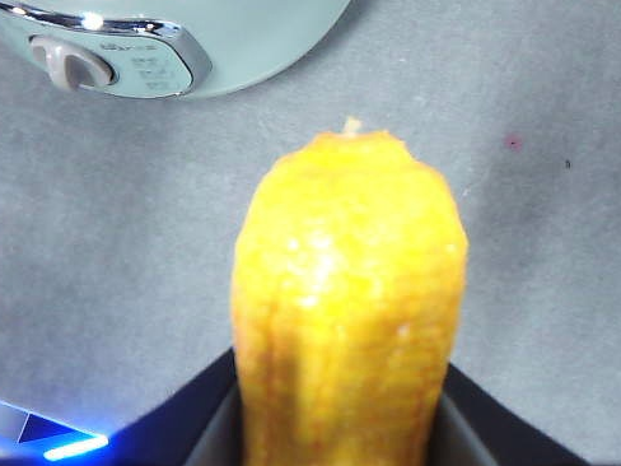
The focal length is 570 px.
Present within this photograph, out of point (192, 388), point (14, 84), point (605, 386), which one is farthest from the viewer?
point (14, 84)

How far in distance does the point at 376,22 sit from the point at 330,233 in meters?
0.33

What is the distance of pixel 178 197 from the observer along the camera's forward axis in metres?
0.38

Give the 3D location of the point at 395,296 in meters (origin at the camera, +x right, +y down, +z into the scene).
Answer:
(0.013, 0.009, 0.085)

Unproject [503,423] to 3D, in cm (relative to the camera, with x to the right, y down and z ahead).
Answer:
(3.1, 3.1, 9.2)

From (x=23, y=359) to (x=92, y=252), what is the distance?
77 mm

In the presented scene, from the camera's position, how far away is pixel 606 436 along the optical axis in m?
0.34

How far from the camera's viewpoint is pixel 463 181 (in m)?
0.37

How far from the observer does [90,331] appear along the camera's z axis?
1.200 ft

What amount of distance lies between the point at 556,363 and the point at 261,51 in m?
0.26

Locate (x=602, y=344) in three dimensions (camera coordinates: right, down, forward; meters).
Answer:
(0.181, 0.069, 0.348)

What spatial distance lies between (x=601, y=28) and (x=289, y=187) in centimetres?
36.7

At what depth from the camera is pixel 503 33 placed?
37.9 centimetres

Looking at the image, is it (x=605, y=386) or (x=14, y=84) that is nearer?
(x=605, y=386)

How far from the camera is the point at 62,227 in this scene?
0.38 metres

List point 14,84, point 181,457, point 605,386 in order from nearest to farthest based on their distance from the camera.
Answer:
point 181,457 < point 605,386 < point 14,84

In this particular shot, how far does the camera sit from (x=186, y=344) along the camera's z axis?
0.36m

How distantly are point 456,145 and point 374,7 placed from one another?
0.11 m

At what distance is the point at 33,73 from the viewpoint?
391 mm

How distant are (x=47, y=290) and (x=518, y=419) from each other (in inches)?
13.47

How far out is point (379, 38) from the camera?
38.3cm

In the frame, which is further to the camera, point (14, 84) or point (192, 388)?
point (14, 84)

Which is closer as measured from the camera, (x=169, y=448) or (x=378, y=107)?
(x=169, y=448)
